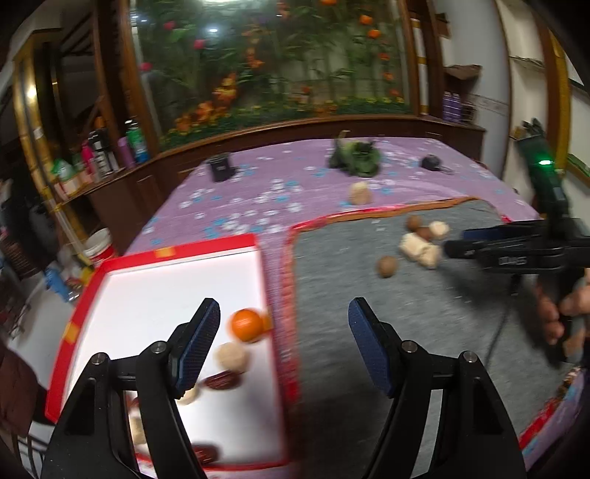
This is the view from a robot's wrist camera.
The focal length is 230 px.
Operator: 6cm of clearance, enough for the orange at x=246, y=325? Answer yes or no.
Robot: Yes.
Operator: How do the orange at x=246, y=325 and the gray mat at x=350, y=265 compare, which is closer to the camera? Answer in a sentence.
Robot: Of the orange at x=246, y=325 and the gray mat at x=350, y=265, nearest the camera position is the orange.
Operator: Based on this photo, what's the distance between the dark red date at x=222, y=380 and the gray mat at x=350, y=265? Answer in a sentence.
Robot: The Euclidean distance from the dark red date at x=222, y=380 to the gray mat at x=350, y=265 measures 18.2cm.
